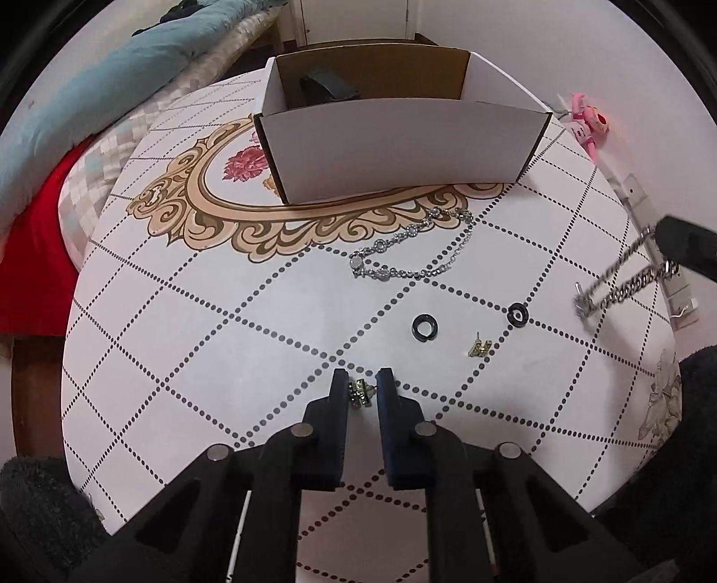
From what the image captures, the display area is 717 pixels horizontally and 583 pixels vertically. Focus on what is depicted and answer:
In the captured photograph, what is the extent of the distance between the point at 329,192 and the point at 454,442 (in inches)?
5.89

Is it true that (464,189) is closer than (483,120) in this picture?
No

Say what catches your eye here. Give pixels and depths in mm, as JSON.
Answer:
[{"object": "small gold earring", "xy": [361, 395], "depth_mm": 123}, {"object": "patterned table", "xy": [202, 337], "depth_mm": 135}]

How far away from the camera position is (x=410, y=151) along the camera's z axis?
139 millimetres

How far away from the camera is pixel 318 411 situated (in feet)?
0.295

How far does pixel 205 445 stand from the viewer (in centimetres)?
11.3

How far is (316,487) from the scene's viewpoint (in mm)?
60

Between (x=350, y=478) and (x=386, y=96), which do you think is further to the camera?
(x=386, y=96)

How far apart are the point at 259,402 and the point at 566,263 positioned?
0.678 feet

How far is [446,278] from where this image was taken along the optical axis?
0.474 ft

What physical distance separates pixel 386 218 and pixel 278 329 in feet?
0.296

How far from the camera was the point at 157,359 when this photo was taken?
0.129 metres

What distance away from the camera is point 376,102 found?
0.106 metres

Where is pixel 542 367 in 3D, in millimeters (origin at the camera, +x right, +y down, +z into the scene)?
(100, 35, 125)

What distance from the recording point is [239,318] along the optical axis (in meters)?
0.138

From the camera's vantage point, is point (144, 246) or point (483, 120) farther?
point (144, 246)

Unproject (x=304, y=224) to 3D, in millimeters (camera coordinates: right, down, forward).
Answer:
(-34, -49, 160)

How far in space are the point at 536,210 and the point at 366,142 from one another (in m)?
0.132
